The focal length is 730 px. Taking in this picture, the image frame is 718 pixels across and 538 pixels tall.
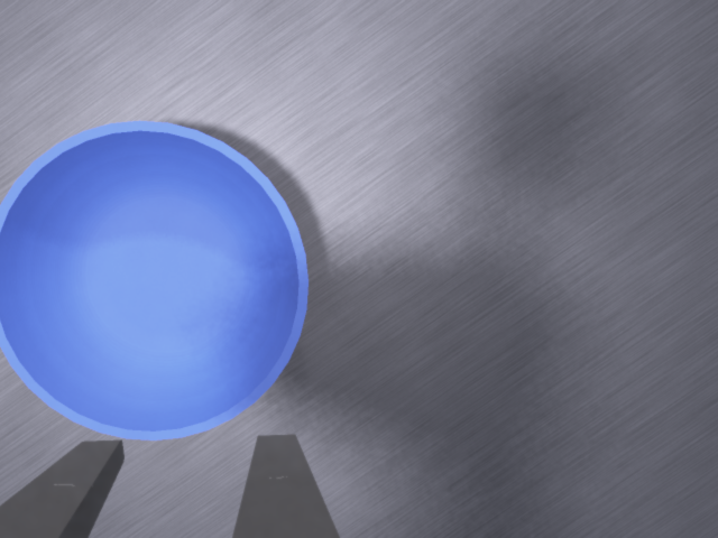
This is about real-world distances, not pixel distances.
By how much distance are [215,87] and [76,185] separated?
5.6 centimetres

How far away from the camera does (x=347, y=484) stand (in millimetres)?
265

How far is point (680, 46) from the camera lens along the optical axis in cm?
25.0

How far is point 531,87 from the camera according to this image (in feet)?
0.821

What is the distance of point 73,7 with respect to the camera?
244 millimetres

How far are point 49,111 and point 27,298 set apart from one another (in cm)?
6.4

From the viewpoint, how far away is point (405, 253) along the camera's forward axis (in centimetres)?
25.6

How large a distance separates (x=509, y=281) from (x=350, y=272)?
2.23 inches

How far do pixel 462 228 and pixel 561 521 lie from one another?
0.379 ft

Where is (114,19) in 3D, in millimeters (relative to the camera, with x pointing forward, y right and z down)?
(245, -82, -84)

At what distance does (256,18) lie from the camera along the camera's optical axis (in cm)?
24.6

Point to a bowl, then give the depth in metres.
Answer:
(146, 280), 0.251 metres

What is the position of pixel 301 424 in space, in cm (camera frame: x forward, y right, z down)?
(26.2, -2.1, 5.6)

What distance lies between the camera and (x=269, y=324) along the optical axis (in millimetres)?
243

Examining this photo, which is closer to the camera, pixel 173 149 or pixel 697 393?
pixel 173 149

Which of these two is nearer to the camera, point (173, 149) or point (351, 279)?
point (173, 149)

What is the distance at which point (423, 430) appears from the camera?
0.263m
